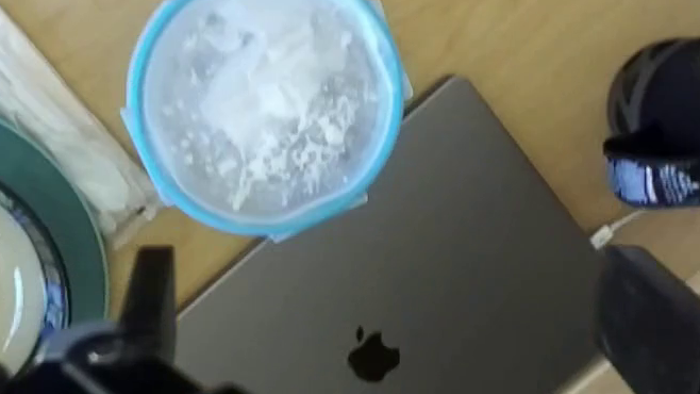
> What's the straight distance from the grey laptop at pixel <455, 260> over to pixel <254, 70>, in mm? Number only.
223
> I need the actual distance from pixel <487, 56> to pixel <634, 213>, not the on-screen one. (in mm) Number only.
173
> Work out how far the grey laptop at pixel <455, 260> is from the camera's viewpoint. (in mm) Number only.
586
